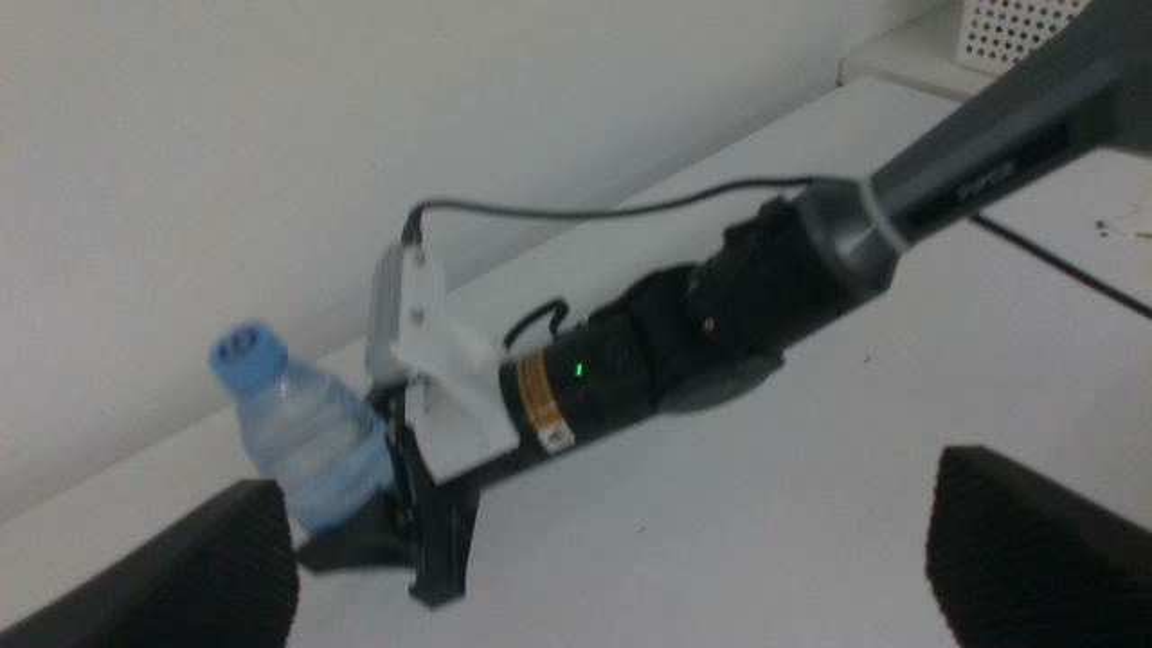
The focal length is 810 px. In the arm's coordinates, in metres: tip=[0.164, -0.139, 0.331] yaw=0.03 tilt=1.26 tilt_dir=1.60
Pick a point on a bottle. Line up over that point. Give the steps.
Bottle: pixel (308, 432)
Where the gripper would land: below the picture
Gap right in the picture ~ -0.128 m
Gap up in the picture ~ 0.187 m
Picture right, in the arm's axes = (cos(yaw), sin(yaw)) = (cos(0.03), sin(0.03)) = (1.000, 0.030)
Picture up, in the arm's axes = (-sin(yaw), cos(yaw)) = (-0.030, 1.000)
Move = gap right * picture right + gap up * picture up = -0.128 * (1.000, 0.030) + 0.187 * (-0.030, 1.000) = (-0.134, 0.183) m
Target = tip + move = (0.164, -0.139) + (-0.134, 0.183) = (0.030, 0.044) m
Distance to move = sqrt((-0.134)**2 + 0.183**2) = 0.227 m
Lined up before moving (within 0.02 m)? 0.227 >= 0.02, so no
